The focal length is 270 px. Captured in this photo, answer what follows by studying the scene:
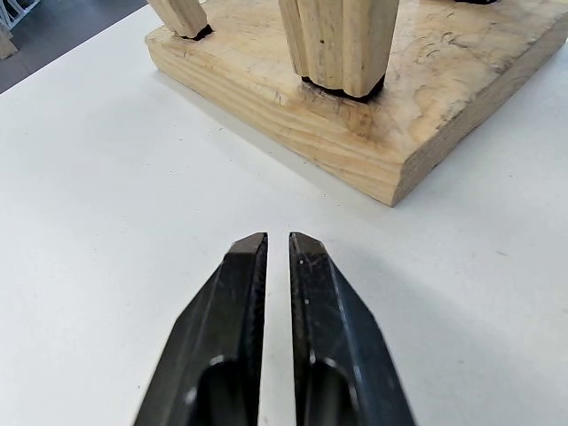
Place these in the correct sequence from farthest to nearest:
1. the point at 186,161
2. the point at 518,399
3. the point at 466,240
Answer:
the point at 186,161 → the point at 466,240 → the point at 518,399

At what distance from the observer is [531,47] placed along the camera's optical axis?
4.45 inches

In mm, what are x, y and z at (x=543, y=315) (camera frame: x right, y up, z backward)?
(80, -27, -82)

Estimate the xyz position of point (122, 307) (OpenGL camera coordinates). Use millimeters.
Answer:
(-68, -34, -114)

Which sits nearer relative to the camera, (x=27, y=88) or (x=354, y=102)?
(x=354, y=102)

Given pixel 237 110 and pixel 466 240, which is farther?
pixel 237 110

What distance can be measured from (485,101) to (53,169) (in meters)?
0.248

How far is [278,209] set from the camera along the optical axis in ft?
0.413

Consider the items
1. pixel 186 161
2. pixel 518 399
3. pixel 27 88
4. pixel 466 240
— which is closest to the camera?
pixel 518 399

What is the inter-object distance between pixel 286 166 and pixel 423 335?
0.096m

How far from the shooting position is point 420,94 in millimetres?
108

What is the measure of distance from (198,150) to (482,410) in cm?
16.6

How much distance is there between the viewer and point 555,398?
0.234 feet

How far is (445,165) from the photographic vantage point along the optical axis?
11.7 centimetres

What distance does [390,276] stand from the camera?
0.097 metres

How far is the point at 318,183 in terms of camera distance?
129 mm

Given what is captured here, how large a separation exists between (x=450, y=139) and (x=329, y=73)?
5.7 cm

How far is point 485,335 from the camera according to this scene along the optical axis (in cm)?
8.2

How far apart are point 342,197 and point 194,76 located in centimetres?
13.7

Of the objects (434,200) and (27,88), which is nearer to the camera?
(434,200)

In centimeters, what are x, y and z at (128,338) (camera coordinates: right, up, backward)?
(-6.1, -4.4, -10.6)

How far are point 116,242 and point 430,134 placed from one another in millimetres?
147

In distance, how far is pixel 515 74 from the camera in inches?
4.57
